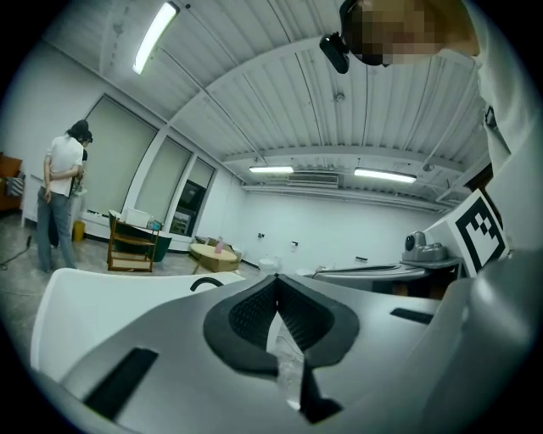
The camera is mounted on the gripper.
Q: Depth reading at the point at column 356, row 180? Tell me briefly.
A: About 2.63 meters from the camera.
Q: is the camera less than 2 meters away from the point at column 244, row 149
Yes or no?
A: No
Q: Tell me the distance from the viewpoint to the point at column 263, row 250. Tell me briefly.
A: Looks like 3.58 meters.
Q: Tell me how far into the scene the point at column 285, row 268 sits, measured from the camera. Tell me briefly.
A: About 3.20 meters.
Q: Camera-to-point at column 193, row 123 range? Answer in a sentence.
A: It's 2.01 meters away.
